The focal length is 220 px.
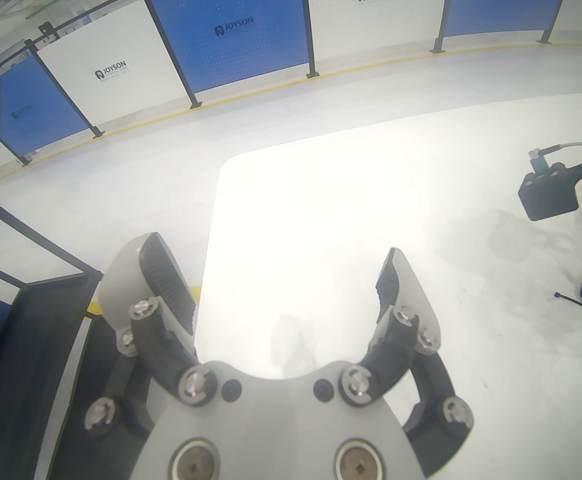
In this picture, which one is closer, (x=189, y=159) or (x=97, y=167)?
(x=189, y=159)

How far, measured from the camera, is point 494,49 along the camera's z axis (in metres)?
2.119

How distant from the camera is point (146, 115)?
2592 mm

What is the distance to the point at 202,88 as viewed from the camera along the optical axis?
96.61 inches

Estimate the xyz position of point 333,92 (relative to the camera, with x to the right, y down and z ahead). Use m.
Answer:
(0.500, -1.440, 2.078)

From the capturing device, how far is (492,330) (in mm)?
195

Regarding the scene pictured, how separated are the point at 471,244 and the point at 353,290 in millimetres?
152

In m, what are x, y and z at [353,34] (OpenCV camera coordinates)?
(0.753, -2.176, 2.169)

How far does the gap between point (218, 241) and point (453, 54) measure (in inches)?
132.15

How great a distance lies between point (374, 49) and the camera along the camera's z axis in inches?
90.71

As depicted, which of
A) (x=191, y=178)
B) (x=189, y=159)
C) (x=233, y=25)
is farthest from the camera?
(x=233, y=25)

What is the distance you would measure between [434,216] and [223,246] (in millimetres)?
297

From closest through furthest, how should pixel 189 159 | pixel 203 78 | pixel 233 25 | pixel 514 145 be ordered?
pixel 514 145, pixel 189 159, pixel 233 25, pixel 203 78

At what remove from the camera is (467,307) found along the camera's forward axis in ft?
0.696

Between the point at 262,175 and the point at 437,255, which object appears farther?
the point at 262,175

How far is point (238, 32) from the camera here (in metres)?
2.080

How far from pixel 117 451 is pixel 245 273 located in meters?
0.241

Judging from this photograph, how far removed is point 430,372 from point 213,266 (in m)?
0.279

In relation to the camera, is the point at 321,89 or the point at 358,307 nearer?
the point at 358,307

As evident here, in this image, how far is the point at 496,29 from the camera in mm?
2059

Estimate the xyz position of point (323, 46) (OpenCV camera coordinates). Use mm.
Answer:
(444, -2089, 2249)

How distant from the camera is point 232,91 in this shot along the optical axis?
251.8 cm

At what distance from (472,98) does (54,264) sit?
341.5 cm
